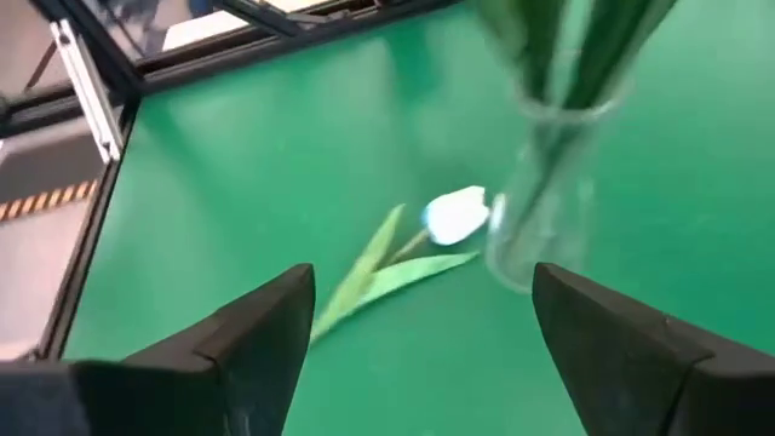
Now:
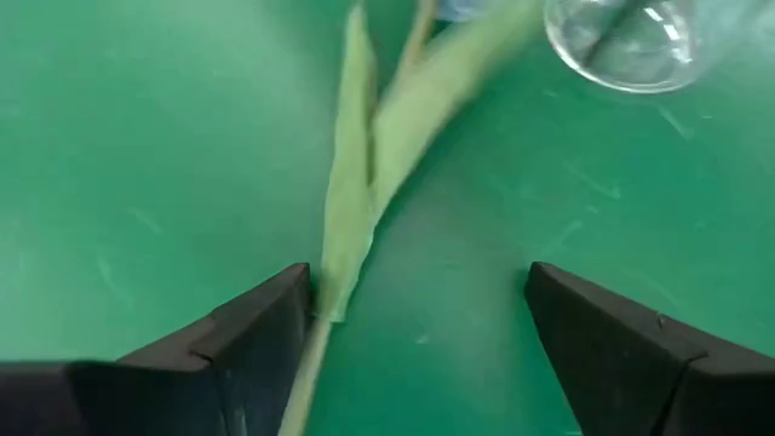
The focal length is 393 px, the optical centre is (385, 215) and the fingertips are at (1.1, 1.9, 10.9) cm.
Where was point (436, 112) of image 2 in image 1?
[413, 274]
